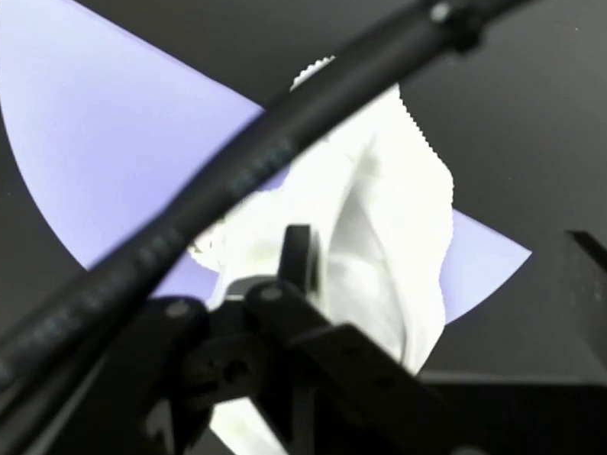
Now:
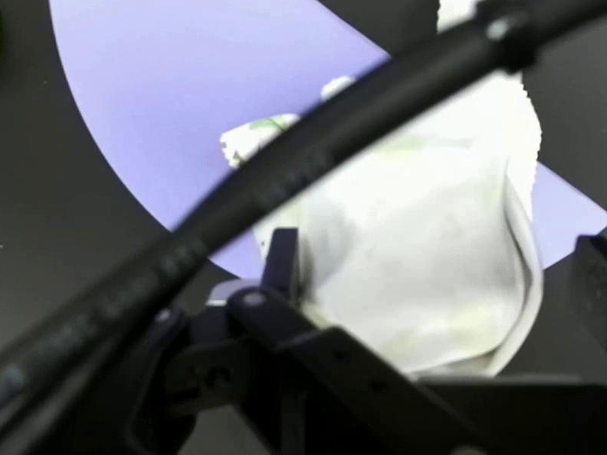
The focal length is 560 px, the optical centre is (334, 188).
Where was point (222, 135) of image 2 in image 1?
hidden
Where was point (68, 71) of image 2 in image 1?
[28, 181]
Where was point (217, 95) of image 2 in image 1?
[166, 186]
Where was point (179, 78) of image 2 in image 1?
[130, 176]
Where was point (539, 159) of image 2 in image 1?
[455, 208]
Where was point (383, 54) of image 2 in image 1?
hidden
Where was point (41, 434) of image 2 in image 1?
on the gripper
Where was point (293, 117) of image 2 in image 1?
hidden
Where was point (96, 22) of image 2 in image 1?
[49, 136]
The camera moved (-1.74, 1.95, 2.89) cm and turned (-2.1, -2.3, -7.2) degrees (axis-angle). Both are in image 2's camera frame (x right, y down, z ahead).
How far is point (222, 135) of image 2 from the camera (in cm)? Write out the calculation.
Same point in image 1: hidden, so can't triangulate
Depth by eye ≈ 23.7 cm
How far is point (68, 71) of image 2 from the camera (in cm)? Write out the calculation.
Same point in image 1: (28, 181)
Lens distortion: small
Without the rotation = (28, 181) rotated by (2.1, 2.3, 7.2) degrees = (60, 125)
Parallax in y = 125 - 71 = 54 px
Pixels from centre = 125 - 188 = -63 px
Depth = (focal length * move down - pixels from centre * move ahead) / parallax = (560 * 1.95 - (-63) * 2.89) / 54 = (1092 - (-182.07)) / 54 = 1274.07 / 54 = 23.6 cm
